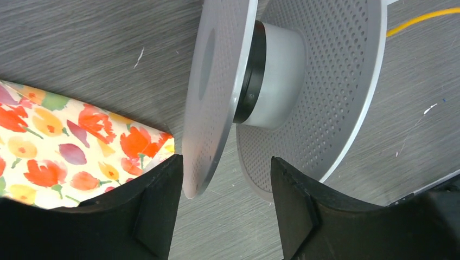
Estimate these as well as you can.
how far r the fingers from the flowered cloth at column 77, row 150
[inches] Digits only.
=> 7.9
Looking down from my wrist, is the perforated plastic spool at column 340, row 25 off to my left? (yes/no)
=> No.
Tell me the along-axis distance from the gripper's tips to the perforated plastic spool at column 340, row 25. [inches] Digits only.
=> 1.8
